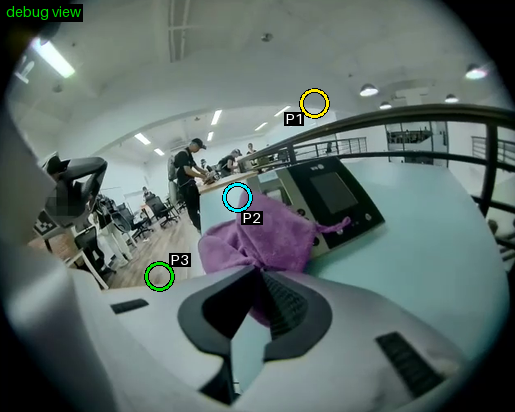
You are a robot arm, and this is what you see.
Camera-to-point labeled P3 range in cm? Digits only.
124
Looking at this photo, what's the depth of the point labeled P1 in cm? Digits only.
293
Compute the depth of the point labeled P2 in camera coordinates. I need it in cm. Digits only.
55
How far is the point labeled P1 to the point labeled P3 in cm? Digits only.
536
